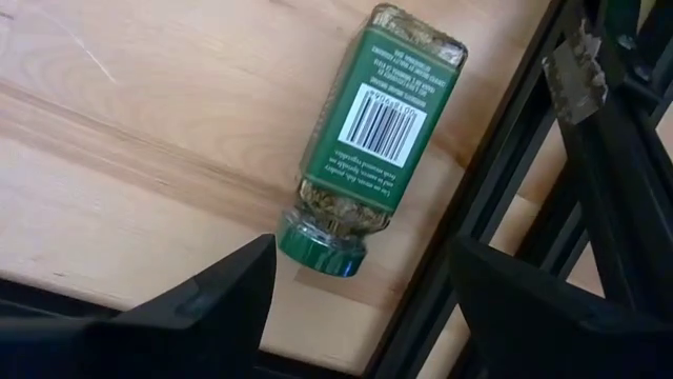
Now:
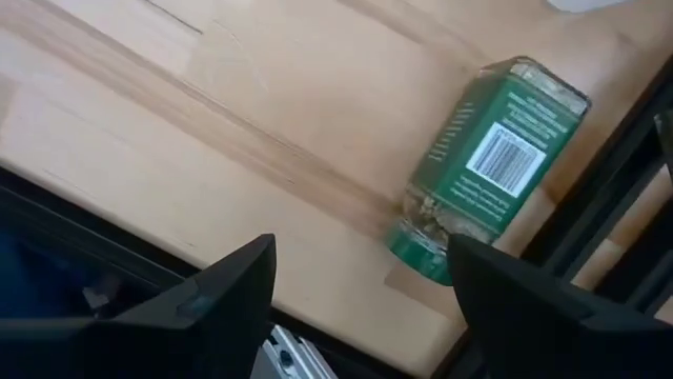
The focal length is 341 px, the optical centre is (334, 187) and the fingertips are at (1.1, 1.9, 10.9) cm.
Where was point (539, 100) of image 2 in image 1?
[408, 52]
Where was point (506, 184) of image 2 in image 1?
[388, 153]
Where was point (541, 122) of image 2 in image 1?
[414, 78]
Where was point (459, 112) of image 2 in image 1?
[336, 79]
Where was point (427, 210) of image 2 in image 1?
[306, 195]
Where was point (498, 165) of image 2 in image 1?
[375, 133]
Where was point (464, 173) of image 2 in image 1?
[338, 147]
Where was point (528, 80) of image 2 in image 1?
[392, 30]
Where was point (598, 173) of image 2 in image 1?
[499, 128]
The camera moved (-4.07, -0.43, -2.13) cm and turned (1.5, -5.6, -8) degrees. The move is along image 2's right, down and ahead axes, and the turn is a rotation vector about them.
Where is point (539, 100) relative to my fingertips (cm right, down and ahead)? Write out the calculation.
In image 1: (408, 52)
Lens distortion: small
With the camera's turn undone = (408, 52) rotated by (-1.5, 5.6, 8) degrees = (461, 73)
Disparity in x = 461 - 539 = -78 px
Pixels from centre = 461 - 334 = 127 px
Depth = (focal length · move right - pixels from centre · move ahead) / disparity = (341 · (-4.07) - 127 · (-2.13)) / (-78) = (-1387.87 - (-270.51)) / (-78) = -1117.36 / (-78) = 14.3 cm
Right of the camera = (x - centre x) · depth / focal length = (539 - 334) · 14.3 / 341 = 8.6 cm
Down from the camera = (y - centre y) · depth / focal length = (100 - 187) · 14.3 / 341 = -3.6 cm
Offset = (right, down, depth) - fingertips = (8.6, -3.6, 14.3) - (1.1, 1.9, 10.9) = (7.5, -5.5, 3.4) cm
Between the fingers? no
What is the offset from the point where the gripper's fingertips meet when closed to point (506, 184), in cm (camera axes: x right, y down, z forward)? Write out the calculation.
In image 1: (388, 153)
Lens distortion: small
With the camera's turn undone = (388, 153) rotated by (-1.5, 5.6, 8) degrees = (426, 172)
Disparity in x = 426 - 506 = -80 px
Pixels from centre = 426 - 334 = 92 px
Depth = (focal length · move right - pixels from centre · move ahead) / disparity = (341 · (-4.07) - 92 · (-2.13)) / (-80) = (-1387.87 - (-195.96)) / (-80) = -1191.91 / (-80) = 14.9 cm
Right of the camera = (x - centre x) · depth / focal length = (506 - 334) · 14.9 / 341 = 7.5 cm
Down from the camera = (y - centre y) · depth / focal length = (184 - 187) · 14.9 / 341 = -0.1 cm
Offset = (right, down, depth) - fingertips = (7.5, -0.1, 14.9) - (1.1, 1.9, 10.9) = (6.4, -2.0, 4.0) cm
Between the fingers? no
